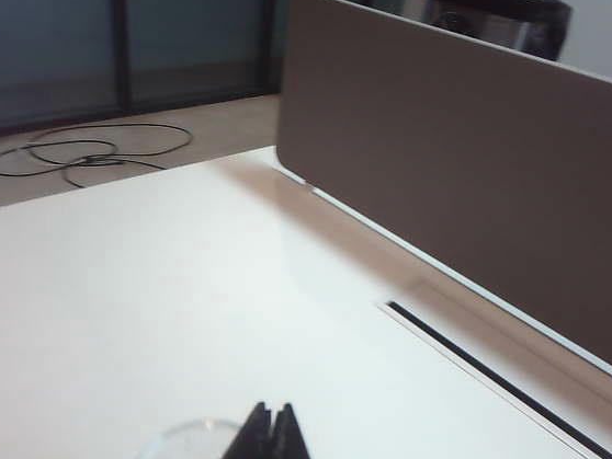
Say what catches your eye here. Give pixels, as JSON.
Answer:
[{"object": "clear domed lid", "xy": [185, 451]}]

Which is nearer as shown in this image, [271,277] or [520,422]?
[520,422]

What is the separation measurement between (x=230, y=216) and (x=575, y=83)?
550 millimetres

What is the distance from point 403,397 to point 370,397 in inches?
1.55

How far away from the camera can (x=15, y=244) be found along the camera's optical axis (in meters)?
0.726

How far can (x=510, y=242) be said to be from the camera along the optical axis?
686 millimetres

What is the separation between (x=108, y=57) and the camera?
2.701 meters

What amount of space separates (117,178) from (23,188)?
14.68 inches

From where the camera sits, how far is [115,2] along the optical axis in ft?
8.495

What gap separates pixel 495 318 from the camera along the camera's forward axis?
0.717 m

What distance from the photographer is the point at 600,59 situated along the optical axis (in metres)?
1.971

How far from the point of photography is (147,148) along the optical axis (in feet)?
8.514

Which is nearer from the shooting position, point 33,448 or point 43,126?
point 33,448

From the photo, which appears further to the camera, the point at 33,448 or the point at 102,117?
the point at 102,117

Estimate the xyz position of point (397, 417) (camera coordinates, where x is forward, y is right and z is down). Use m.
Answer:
(0.550, 0.101, 0.209)

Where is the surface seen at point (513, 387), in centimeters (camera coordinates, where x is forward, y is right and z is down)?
(60.9, 25.6, 19.5)

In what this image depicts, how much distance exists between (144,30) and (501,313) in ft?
8.667

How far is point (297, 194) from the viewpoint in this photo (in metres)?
0.961
